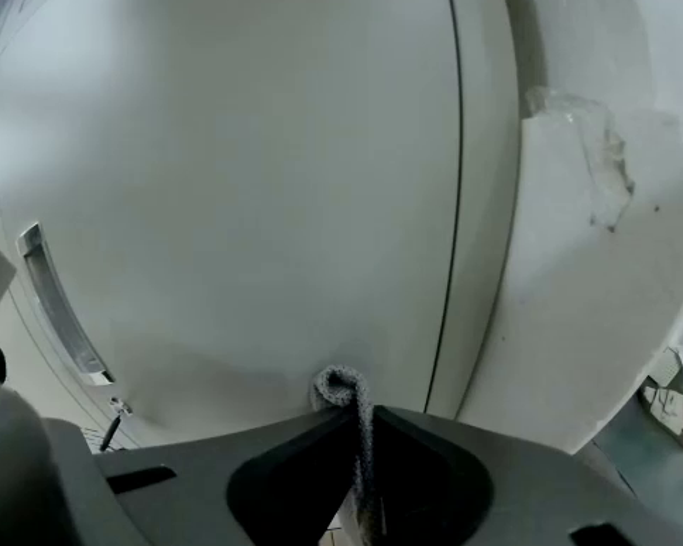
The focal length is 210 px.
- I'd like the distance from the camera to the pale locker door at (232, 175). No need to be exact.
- Estimated at 7 cm.
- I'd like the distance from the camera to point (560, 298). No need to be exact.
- Estimated at 6 cm.
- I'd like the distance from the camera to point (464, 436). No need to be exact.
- Estimated at 6 cm.
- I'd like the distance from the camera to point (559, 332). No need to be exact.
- Estimated at 7 cm.
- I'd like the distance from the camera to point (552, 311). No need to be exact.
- Estimated at 7 cm.
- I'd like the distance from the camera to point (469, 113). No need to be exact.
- Estimated at 6 cm.
